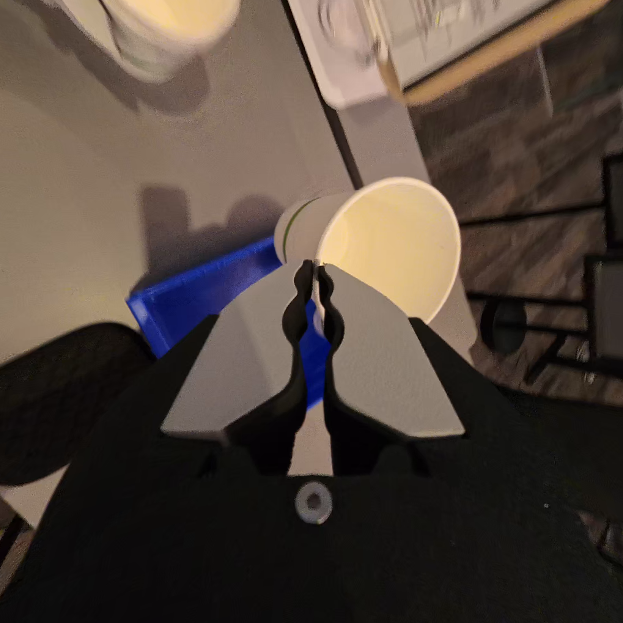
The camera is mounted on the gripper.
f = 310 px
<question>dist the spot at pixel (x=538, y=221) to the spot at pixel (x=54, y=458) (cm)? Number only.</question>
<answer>267.2</answer>
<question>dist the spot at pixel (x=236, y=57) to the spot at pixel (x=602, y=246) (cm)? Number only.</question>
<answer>344.2</answer>
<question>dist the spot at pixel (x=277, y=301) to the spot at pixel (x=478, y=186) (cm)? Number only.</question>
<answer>204.9</answer>
